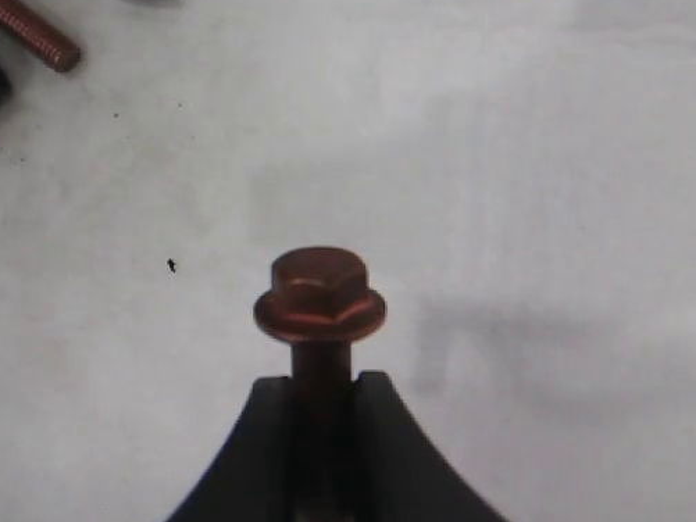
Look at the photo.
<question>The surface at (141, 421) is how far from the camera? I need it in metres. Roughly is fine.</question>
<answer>It's roughly 0.18 metres from the lens.</answer>
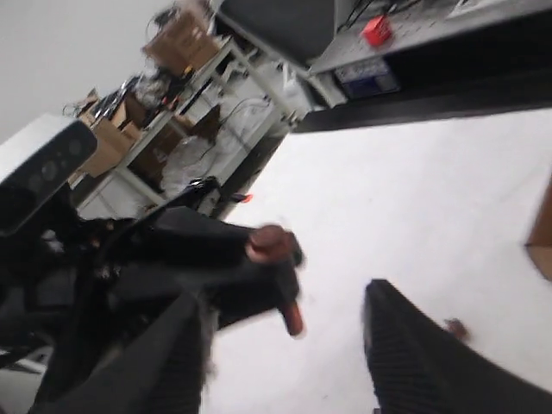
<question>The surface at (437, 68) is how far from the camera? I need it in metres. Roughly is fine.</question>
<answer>It's roughly 0.69 metres from the lens.</answer>
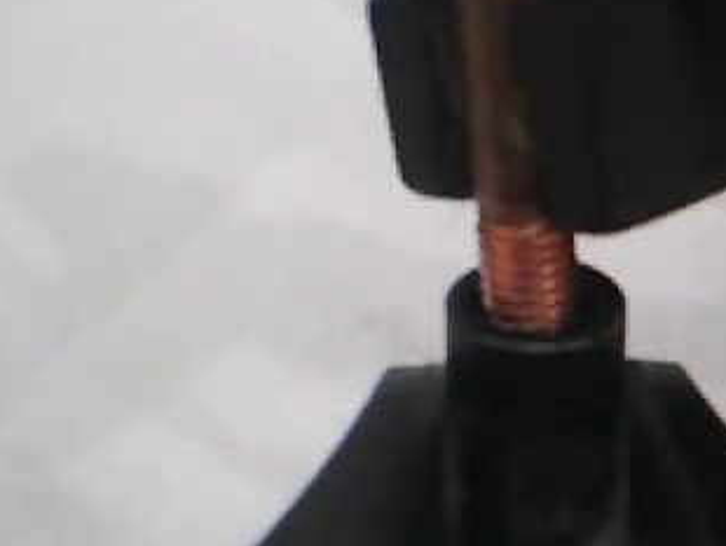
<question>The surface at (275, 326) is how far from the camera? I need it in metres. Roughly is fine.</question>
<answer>It's roughly 0.53 metres from the lens.</answer>
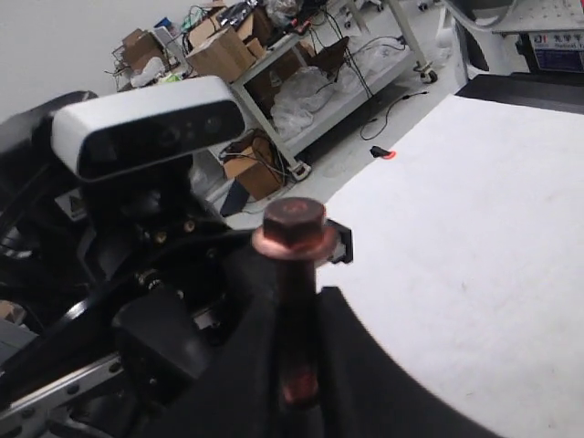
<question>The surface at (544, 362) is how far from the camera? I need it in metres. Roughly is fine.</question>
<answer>It's roughly 0.39 metres from the lens.</answer>
